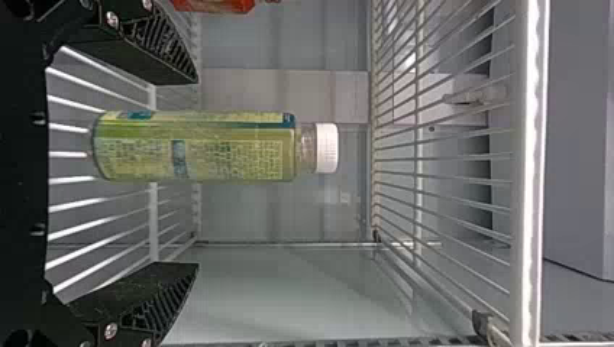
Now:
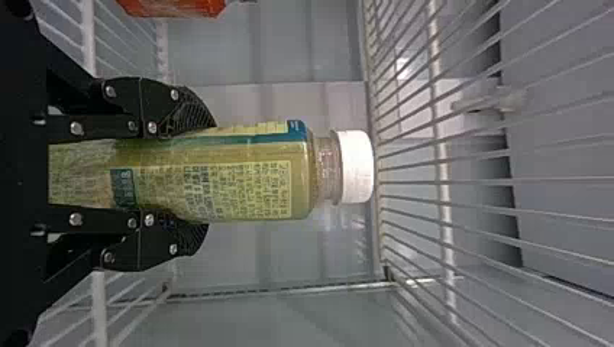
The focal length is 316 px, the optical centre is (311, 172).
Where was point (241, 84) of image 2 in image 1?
[261, 69]
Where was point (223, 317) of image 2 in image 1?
[240, 258]
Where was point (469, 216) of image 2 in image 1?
[451, 194]
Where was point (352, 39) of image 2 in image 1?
[360, 33]
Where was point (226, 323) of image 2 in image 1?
[243, 261]
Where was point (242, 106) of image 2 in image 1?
[262, 88]
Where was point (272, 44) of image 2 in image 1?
[290, 34]
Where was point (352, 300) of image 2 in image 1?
[344, 253]
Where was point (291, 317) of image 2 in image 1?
[294, 260]
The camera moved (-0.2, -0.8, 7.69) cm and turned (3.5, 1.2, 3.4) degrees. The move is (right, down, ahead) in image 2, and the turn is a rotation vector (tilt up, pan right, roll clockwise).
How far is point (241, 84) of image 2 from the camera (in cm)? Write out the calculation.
Same point in image 1: (261, 69)
Lens distortion: small
Corrected for the turn = (261, 69) rotated by (-3.5, -1.2, -3.4) degrees = (250, 93)
Disparity in x = 250 - 241 = 9 px, too small to triangulate
Estimated depth ≈ 42.5 cm
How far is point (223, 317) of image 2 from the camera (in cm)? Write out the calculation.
Same point in image 1: (240, 258)
Lens distortion: small
Corrected for the turn = (240, 258) rotated by (-3.5, -1.2, -3.4) degrees = (238, 284)
Disparity in y = 284 - 317 = -33 px
Pixels from centre = 284 - 172 = 112 px
Depth = (focal length × move down - pixels from centre × move ahead) / disparity = (316 × (-0.8) - 112 × 7.69) / (-33) = (-252.8 - 861.28) / (-33) = -1114.08 / (-33) = 33.8 cm
